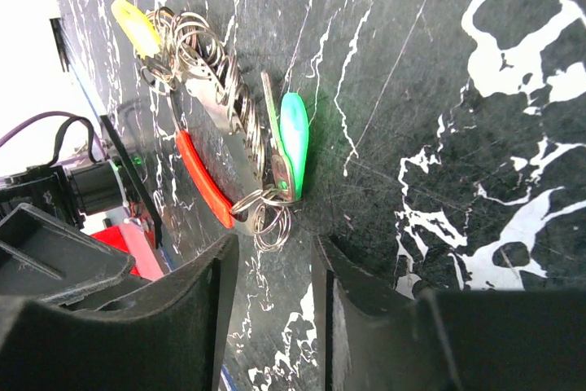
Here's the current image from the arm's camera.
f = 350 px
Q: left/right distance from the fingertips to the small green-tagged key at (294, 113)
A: For the small green-tagged key at (294, 113): 9 millimetres to the right.
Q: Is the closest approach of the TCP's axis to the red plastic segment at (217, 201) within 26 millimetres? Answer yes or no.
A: no
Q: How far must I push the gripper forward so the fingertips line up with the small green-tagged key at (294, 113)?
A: Close to 27 millimetres.
